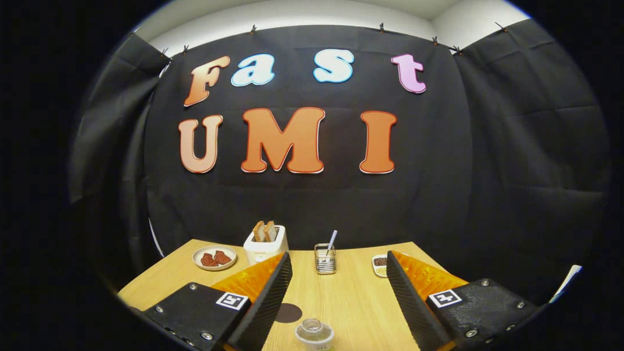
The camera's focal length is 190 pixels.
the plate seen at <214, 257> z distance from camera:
604 millimeters
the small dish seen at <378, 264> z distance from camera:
539 millimeters
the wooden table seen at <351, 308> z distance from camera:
363 millimeters
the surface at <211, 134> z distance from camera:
769 millimeters
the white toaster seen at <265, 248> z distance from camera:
484 millimeters
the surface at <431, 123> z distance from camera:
701 millimeters
